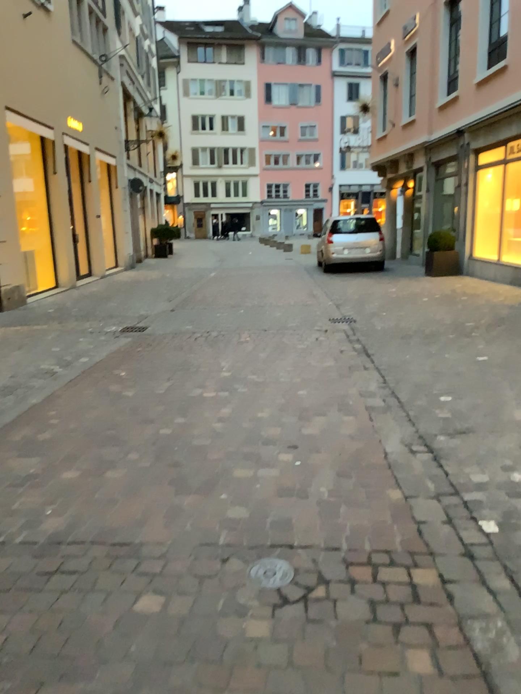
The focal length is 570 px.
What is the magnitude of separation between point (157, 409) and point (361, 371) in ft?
5.92

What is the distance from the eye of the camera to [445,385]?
443cm

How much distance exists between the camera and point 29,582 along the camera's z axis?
2141mm

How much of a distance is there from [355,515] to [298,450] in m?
0.80

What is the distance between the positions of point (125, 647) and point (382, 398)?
2.84 metres

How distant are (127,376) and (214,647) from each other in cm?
340

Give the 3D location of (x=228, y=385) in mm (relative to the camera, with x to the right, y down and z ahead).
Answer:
(-254, 369, 4625)

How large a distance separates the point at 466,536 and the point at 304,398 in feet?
6.47

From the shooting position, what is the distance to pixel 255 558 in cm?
224

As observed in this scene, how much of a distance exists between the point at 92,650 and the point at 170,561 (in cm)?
51

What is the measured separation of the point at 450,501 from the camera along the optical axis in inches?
107

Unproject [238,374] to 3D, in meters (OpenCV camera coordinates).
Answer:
(-0.18, 0.30, 4.91)

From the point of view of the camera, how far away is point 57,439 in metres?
3.63

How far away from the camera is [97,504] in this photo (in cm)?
272

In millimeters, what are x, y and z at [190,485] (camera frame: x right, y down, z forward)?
(-352, 741, 2904)

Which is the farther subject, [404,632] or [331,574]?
[331,574]

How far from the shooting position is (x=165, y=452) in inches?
131

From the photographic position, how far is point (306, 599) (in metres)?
2.00

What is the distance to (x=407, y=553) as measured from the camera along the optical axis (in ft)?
7.50
